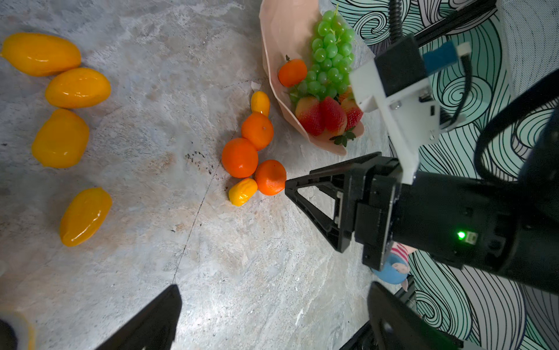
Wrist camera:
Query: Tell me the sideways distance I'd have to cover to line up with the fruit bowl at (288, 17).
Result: 2.5 centimetres right.
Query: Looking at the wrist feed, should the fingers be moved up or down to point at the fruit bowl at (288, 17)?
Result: Up.
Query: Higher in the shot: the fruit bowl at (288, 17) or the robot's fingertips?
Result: The fruit bowl at (288, 17).
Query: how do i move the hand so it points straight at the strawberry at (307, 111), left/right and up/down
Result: 5.1 centimetres right and 4.2 centimetres up.
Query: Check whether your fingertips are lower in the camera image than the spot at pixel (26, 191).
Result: Yes.
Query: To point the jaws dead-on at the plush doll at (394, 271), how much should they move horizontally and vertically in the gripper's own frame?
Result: 25.0 centimetres right and 25.0 centimetres down.
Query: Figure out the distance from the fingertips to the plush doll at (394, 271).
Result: ~41.4 centimetres.
